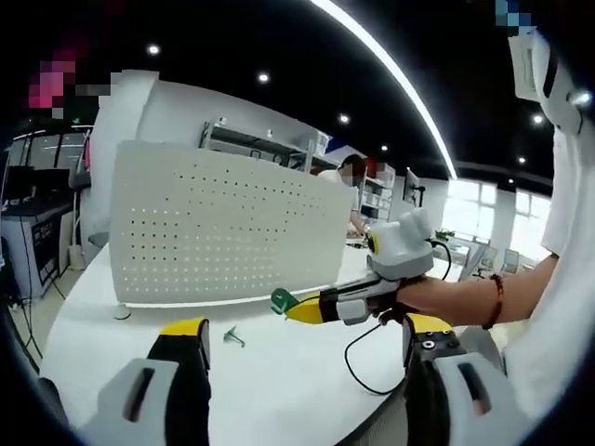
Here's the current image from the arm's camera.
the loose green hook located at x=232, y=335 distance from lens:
343 mm
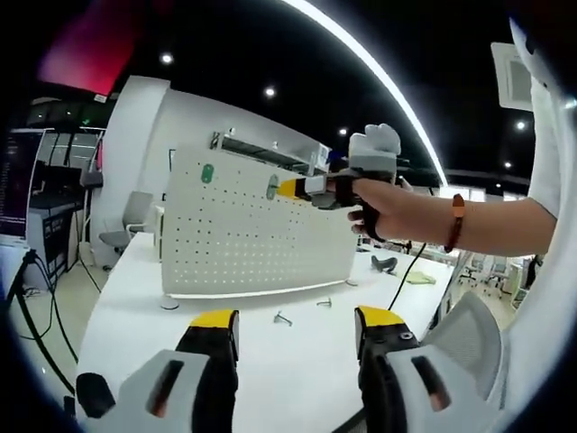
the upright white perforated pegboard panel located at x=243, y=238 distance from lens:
487 mm
